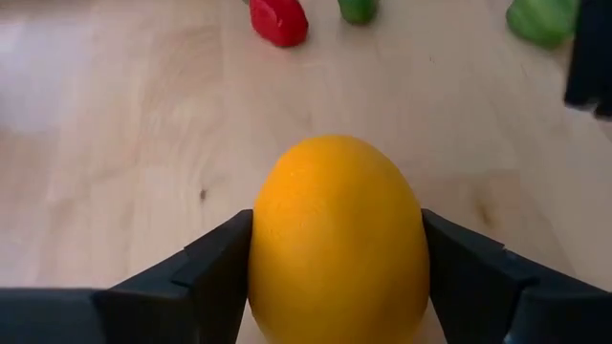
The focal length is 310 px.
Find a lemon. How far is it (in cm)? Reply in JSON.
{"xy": [338, 259], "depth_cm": 7.4}
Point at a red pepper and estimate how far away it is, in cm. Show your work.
Location: (279, 22)
Opposite edges: (251, 23), (307, 23)
Size in the image = 307 - 251 = 56 px
Actual size ~ 3.3 cm
Depth = focal length * actual size / size in the image = 310 * 3.3 / 56 = 18.3 cm
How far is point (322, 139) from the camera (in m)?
0.098
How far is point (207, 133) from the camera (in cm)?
15.9
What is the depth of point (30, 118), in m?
0.172
